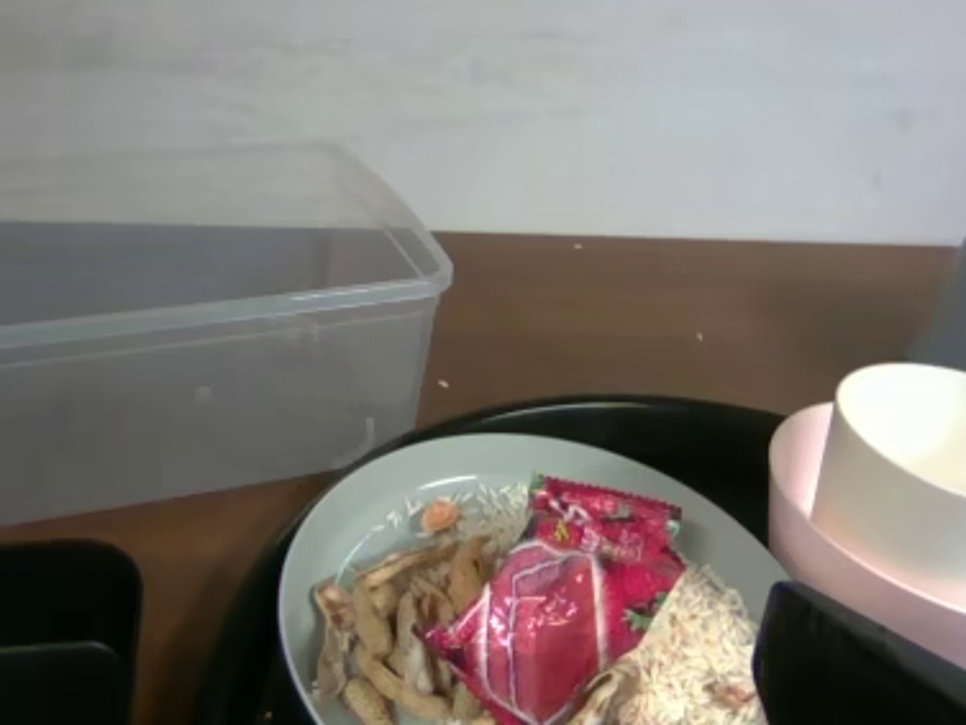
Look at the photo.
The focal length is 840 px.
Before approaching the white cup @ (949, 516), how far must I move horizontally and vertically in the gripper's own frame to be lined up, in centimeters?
right by 18.0 centimeters; down by 8.7 centimeters
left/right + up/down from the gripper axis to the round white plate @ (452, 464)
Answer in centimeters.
right by 4.0 centimeters; down by 13.6 centimeters
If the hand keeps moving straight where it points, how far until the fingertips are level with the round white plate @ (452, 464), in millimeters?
229 millimeters
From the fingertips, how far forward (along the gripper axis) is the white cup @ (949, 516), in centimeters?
13.2 centimeters
